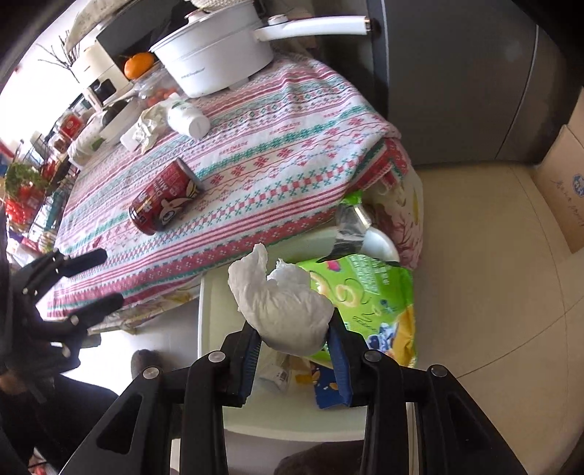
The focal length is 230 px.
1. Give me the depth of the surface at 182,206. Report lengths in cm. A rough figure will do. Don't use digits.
twenty-three centimetres
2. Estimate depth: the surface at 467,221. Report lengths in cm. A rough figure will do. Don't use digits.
forty-four centimetres
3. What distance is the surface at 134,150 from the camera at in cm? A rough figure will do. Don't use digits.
thirty-seven centimetres
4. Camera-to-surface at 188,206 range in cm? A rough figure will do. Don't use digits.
twenty-four centimetres
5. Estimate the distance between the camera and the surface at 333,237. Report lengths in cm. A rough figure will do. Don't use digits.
twenty-four centimetres
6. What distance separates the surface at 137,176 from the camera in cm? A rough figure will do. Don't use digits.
thirty-two centimetres
